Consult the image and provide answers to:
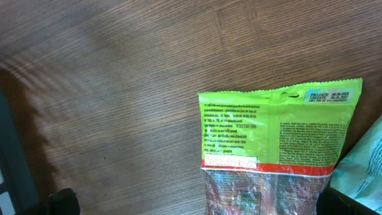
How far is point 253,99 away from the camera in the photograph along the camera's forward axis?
21.7 cm

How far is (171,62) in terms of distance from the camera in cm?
25.4

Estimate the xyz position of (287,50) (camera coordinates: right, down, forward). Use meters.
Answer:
(0.095, -0.056, 0.234)

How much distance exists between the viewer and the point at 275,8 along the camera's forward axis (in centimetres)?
23.3

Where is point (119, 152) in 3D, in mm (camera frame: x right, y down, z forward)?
(-81, 50, 273)

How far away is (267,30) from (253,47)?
2.1 cm

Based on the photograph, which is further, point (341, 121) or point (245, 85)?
point (245, 85)

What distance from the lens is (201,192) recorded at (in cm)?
26.2

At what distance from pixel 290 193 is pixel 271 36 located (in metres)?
0.152

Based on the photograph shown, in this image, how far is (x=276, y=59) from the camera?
9.32 inches

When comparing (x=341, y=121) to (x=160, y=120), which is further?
(x=160, y=120)

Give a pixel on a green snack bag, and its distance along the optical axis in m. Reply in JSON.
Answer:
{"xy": [276, 160], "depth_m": 0.216}

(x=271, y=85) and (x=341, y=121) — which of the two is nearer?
(x=341, y=121)

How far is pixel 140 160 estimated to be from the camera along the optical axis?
10.63 inches

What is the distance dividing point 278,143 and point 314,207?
2.79 inches

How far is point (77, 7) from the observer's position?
10.46 inches

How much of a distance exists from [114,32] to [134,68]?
0.140 feet

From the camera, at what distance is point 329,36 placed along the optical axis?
0.227 meters
